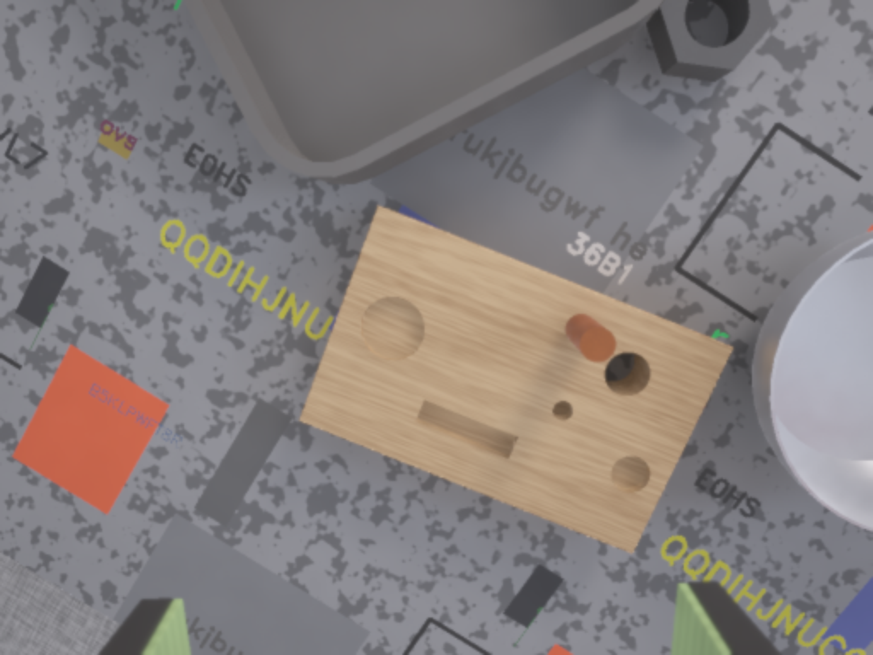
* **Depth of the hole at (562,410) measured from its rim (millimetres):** 7 mm
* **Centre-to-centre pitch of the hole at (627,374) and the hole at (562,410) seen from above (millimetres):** 31 mm
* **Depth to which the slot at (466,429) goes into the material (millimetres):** 5 mm
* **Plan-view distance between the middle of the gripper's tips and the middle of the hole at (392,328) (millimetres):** 37 mm
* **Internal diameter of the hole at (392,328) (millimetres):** 27 mm
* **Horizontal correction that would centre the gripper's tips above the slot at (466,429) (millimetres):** 20 mm
